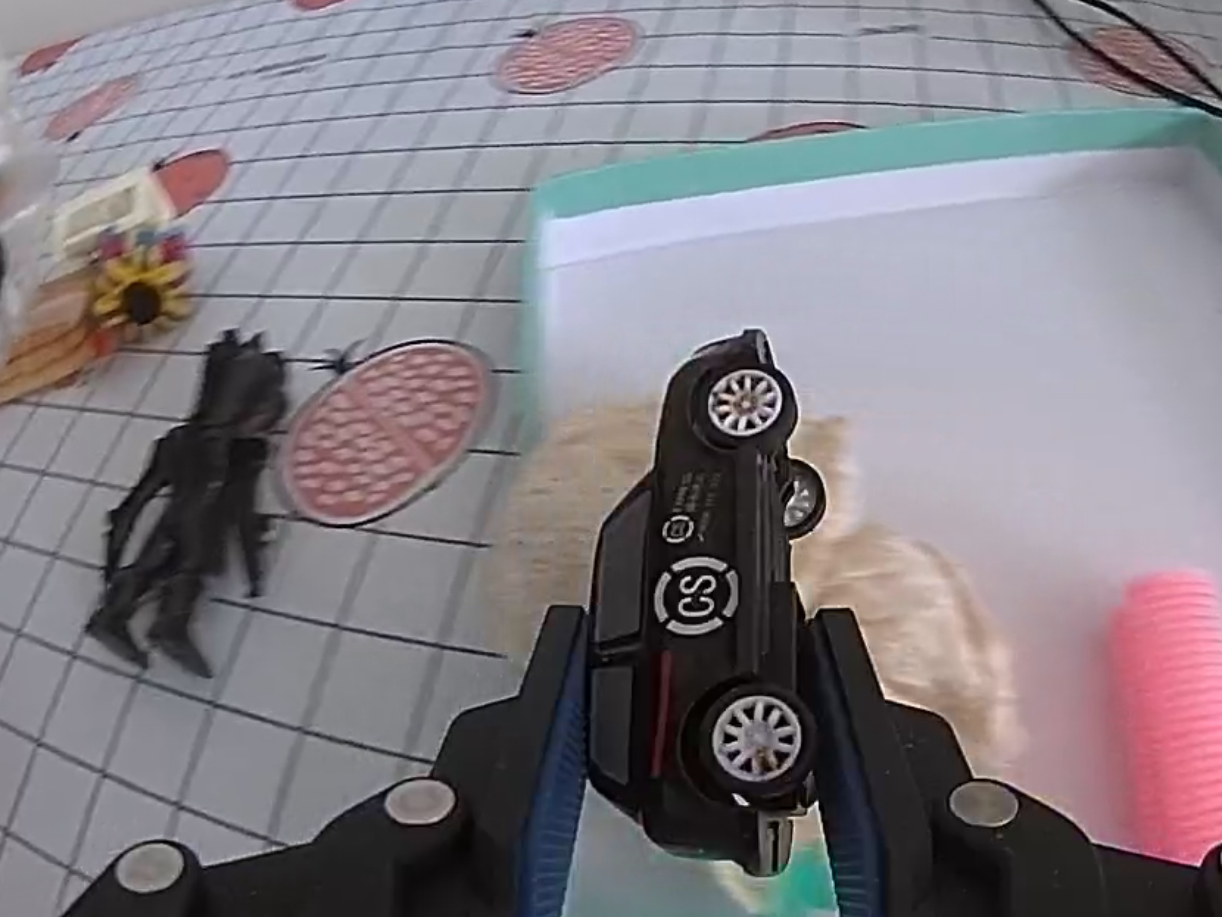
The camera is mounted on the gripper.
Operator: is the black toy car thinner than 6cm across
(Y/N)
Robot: Y
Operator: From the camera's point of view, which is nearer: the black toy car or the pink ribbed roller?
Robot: the black toy car
